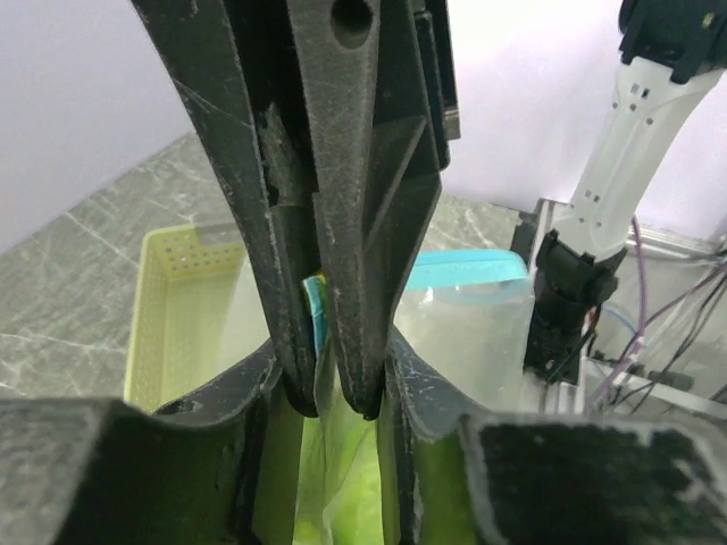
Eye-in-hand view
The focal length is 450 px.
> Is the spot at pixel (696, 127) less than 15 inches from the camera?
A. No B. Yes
A.
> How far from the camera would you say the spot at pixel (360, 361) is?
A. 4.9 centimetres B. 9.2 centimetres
B.
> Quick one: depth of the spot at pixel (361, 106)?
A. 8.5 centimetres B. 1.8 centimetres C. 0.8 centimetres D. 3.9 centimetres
A.
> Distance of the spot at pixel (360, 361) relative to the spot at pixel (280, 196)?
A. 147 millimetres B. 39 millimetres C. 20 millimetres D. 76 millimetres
B.
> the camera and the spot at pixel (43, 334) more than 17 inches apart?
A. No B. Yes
B.
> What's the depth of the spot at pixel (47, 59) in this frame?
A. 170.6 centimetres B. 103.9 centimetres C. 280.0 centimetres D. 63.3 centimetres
D.
